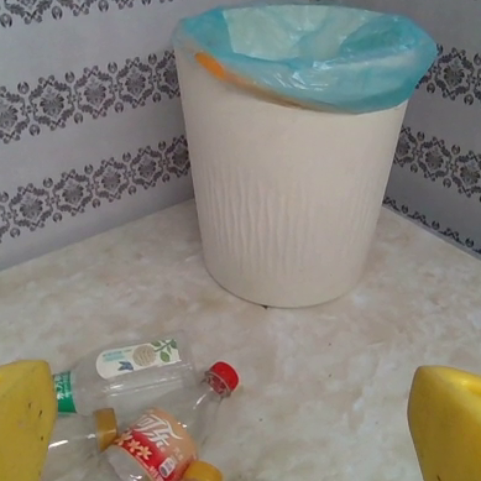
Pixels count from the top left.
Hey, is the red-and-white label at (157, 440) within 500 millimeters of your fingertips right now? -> yes
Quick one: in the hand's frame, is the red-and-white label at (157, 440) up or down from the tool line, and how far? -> 261 millimeters down
